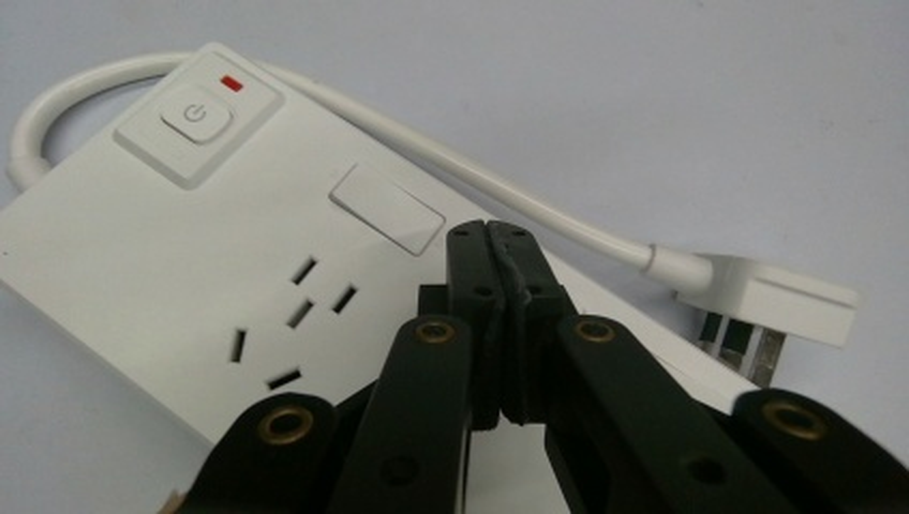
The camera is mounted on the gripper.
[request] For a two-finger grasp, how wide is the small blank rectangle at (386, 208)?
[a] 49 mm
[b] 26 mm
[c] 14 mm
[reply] c
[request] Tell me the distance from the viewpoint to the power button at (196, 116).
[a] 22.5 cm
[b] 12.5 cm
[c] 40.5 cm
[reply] b
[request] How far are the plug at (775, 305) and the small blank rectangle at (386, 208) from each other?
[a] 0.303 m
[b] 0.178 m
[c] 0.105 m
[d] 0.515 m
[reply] c
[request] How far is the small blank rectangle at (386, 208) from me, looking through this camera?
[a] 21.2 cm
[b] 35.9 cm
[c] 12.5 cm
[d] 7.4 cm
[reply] c
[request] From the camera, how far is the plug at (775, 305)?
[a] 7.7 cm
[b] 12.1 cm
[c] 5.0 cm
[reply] b
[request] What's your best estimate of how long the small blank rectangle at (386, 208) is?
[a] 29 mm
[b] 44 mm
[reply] a
